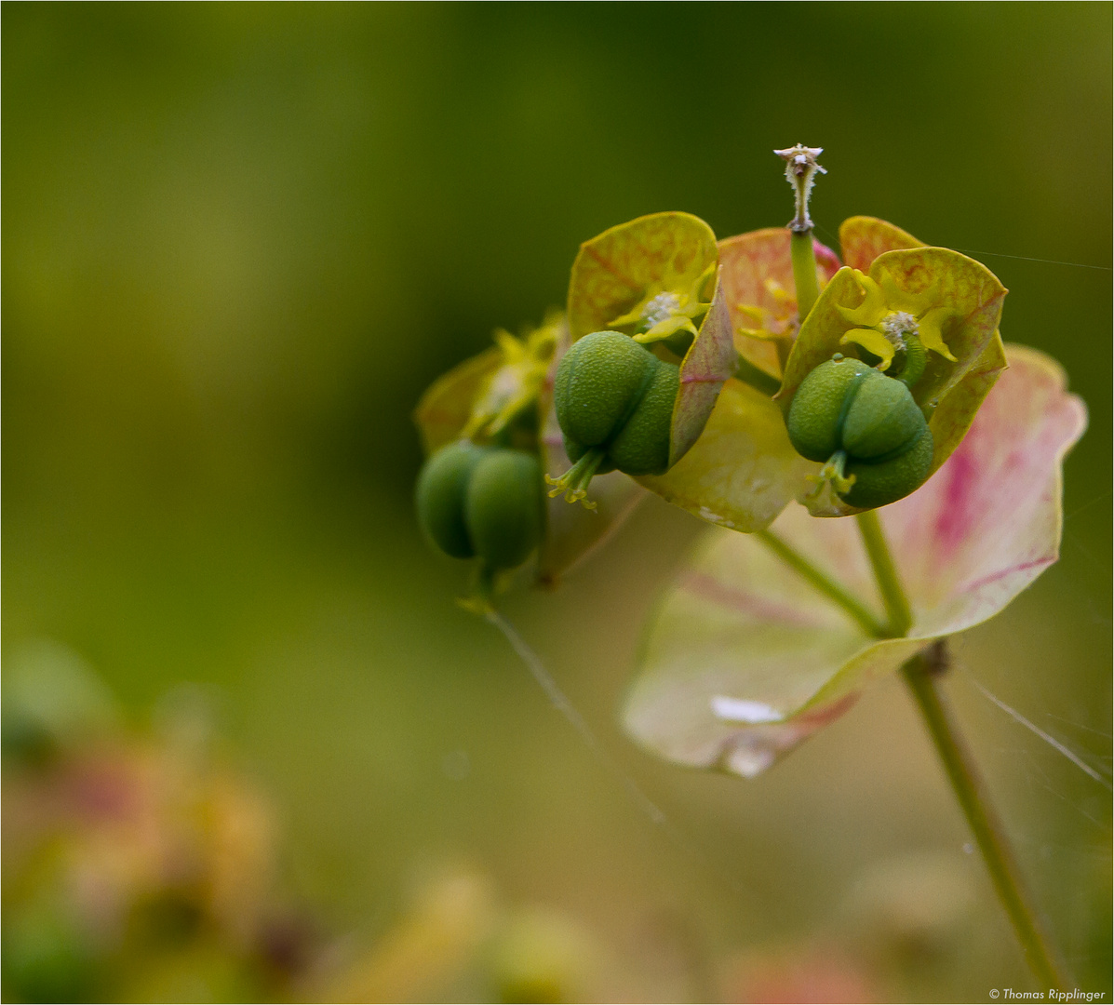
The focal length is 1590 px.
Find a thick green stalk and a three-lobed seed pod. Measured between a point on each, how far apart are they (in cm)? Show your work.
Thick green stalk: pixel (960, 760), depth: about 6.2 cm
Three-lobed seed pod: pixel (863, 430), depth: about 5.3 cm
Gap across the image: about 1.4 cm
Depth gap = 6.2 - 5.3 = 0.9 cm
Distance = sqrt(gap across the image^2 + depth gap^2) = sqrt(1.4^2 + 0.9^2) = 1.7 cm
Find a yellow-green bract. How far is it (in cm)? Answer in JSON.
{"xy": [660, 306], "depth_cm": 5.8}
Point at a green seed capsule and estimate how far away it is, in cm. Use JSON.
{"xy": [614, 408], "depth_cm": 5.5}
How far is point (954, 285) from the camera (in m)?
0.06
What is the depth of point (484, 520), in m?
0.06
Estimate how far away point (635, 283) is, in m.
0.06
